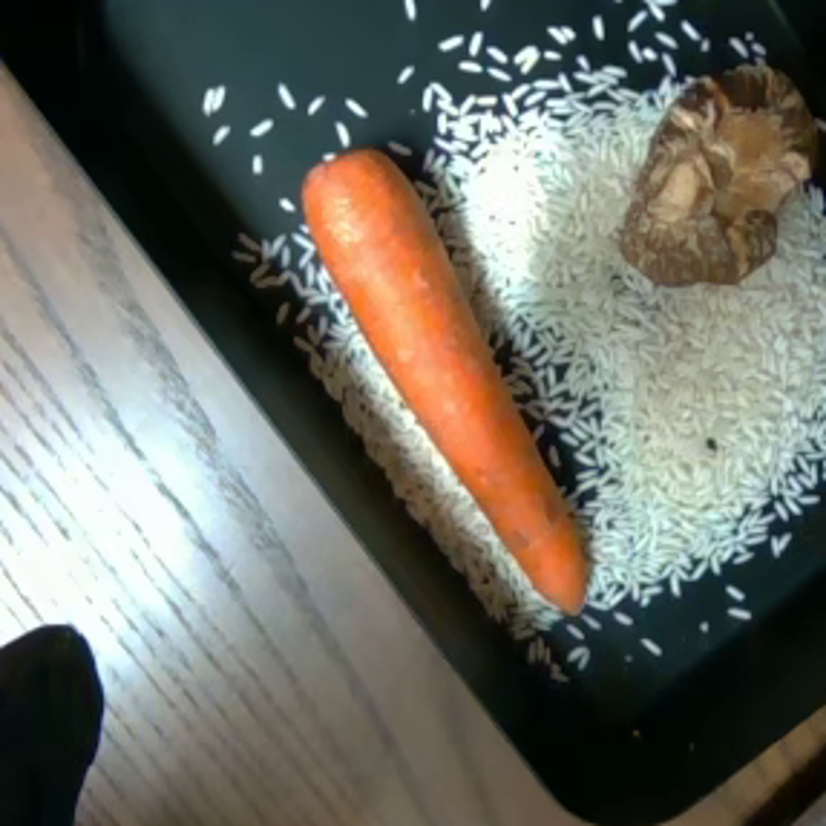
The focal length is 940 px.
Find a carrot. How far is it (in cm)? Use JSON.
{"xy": [366, 214], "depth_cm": 22.6}
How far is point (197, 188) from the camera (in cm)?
25.0
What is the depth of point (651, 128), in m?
0.262
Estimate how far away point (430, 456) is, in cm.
25.9
